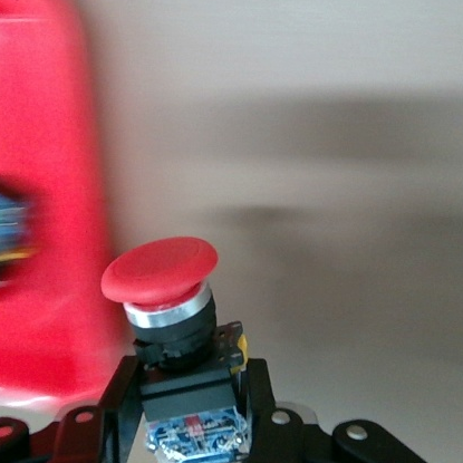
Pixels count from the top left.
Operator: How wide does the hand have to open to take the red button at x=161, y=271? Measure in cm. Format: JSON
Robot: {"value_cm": 3.9}
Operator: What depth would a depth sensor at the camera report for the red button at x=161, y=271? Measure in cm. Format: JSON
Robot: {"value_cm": 14.4}
